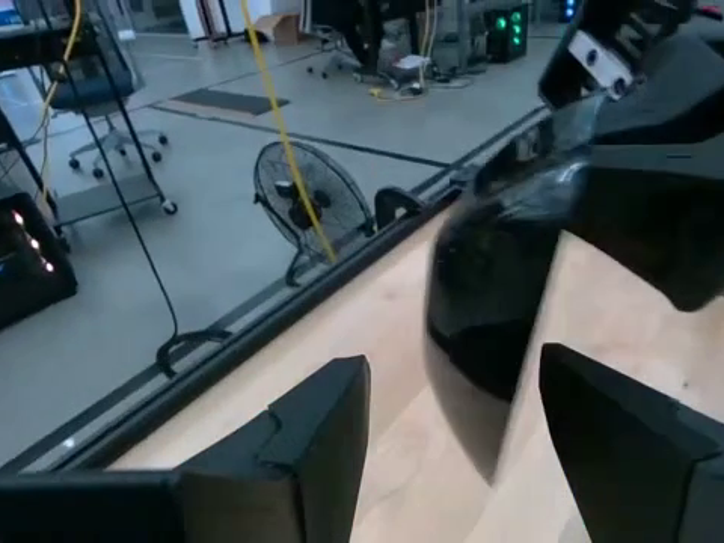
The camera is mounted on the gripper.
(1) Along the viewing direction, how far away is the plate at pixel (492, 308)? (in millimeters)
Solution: Close to 106 mm.
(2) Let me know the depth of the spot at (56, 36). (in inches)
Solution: 92.7 in, roughly.
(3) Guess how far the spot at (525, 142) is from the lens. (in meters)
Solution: Maybe 0.120 m.
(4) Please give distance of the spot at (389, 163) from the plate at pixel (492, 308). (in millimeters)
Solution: Approximately 3133 mm.
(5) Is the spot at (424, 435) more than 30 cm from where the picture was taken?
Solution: Yes
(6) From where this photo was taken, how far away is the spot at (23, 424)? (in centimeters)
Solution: Estimated at 169.9 cm.
